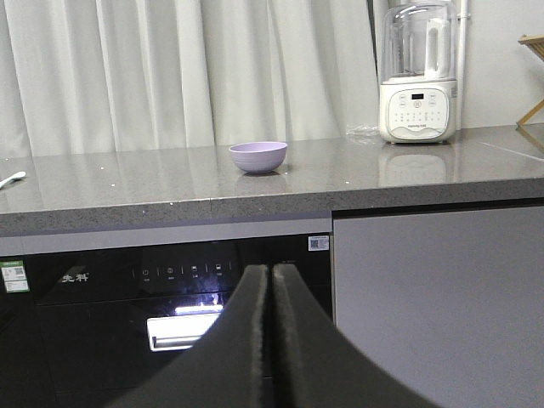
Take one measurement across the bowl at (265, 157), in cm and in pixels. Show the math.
Actual span ≈ 11.7 cm
Edge pixels: (231, 157), (285, 157)
Apparent span = 285 - 231 = 54 px
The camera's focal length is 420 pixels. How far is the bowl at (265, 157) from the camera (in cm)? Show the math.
Depth = focal length × actual span / apparent span = 420 × 11.7 / 54 = 91.0 cm
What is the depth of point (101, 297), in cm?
84.3
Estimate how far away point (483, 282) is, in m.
0.846
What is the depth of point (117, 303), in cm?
84.7
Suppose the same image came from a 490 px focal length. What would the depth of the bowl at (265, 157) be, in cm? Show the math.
Depth = focal length × actual span / apparent span = 490 × 11.7 / 54 = 106.2 cm
